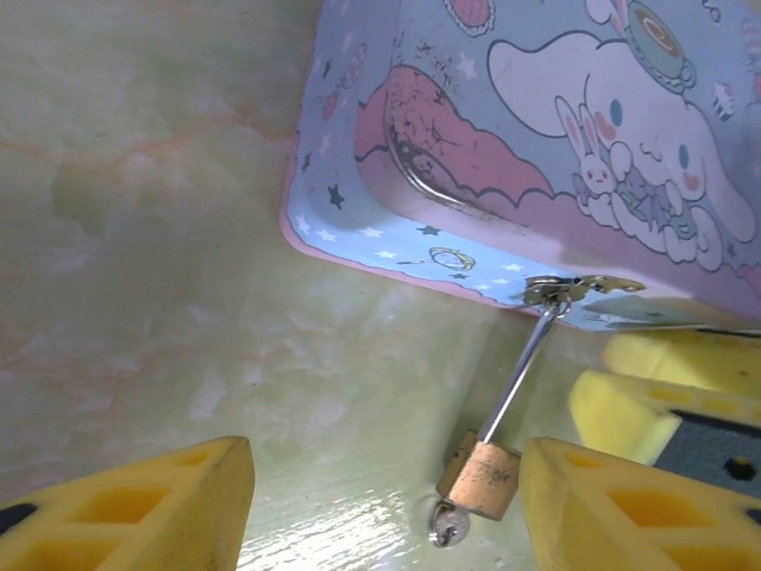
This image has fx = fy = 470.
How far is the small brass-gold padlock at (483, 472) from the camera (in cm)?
16.1
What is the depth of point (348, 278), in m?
0.165
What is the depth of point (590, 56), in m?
0.129
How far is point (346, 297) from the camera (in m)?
0.164
